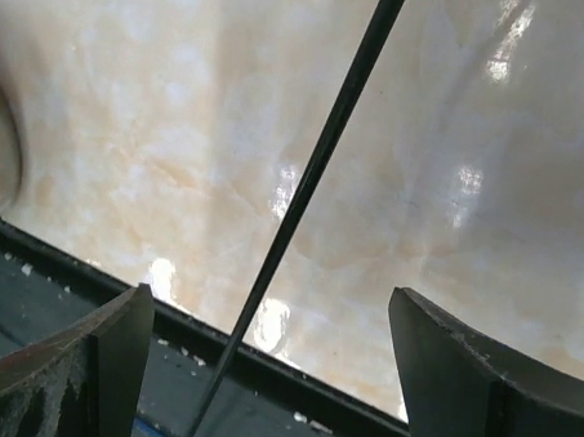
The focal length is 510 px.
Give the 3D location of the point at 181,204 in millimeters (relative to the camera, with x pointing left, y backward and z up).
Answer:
(46, -210, 6)

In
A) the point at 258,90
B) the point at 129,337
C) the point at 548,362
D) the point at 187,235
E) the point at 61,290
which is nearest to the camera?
the point at 129,337

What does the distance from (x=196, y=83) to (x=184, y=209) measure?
52mm

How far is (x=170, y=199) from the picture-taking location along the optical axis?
0.698 ft

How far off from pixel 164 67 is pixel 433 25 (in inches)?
4.06

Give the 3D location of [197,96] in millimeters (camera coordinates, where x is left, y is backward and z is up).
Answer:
(35, -189, 46)

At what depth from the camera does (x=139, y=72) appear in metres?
0.20

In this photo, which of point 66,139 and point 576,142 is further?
point 66,139

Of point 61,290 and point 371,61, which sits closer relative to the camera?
point 371,61

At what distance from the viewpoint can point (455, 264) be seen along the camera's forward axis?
0.513 feet

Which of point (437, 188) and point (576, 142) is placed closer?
point (576, 142)

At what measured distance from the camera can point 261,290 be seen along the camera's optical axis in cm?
20.1

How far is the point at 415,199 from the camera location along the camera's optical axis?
0.16m

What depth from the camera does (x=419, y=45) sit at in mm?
143

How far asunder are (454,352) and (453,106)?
0.07 meters

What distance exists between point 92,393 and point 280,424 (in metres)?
0.14

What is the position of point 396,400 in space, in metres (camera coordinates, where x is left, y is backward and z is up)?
(-0.038, -0.183, -0.066)

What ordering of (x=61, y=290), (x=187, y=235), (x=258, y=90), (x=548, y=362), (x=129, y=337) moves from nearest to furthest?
(x=129, y=337)
(x=548, y=362)
(x=258, y=90)
(x=187, y=235)
(x=61, y=290)

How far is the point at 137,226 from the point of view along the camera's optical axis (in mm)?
229

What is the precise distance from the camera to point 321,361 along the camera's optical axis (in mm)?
196

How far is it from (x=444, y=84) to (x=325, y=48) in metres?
0.04

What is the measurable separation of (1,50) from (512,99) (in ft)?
0.76

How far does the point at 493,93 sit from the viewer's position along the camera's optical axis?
0.448 feet
